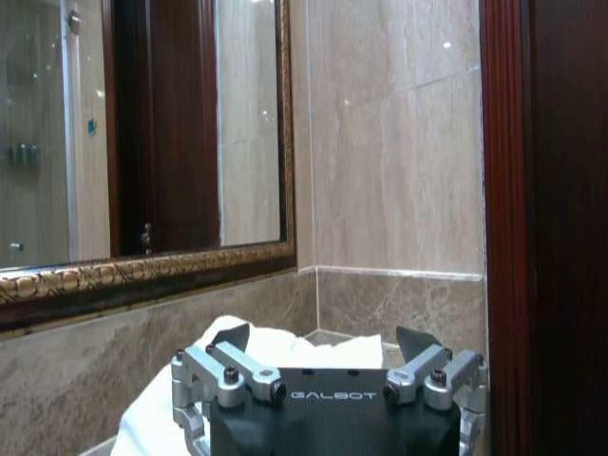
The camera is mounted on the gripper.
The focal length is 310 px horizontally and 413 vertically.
Q: Tell me: the surface at (156, 209) or the surface at (375, 358), which is nearer the camera? Reply in plain English.
A: The surface at (375, 358) is closer.
Q: What's the depth of the surface at (282, 297) in this frame in cm? Reply in plain English.
A: It's roughly 67.3 centimetres from the lens.
Q: distance the surface at (78, 53) and the surface at (491, 300)
Use cm. Reply in plain English.
A: Looks like 213.7 centimetres.
Q: what is distance of the surface at (78, 53) to the camera
Use cm. Reply in plain English.
A: Looks like 170.9 centimetres.
Q: 50 centimetres — is the surface at (217, 156) closer than that to the camera? (Y/N)
A: N.
Q: Identify the one closer to the camera: the surface at (491, 300) or the surface at (90, 88). Reply in plain English.
A: the surface at (491, 300)
Q: dist the surface at (217, 156) to the surface at (282, 297) in cm? Reply in plain English.
A: My estimate is 50.2 centimetres.
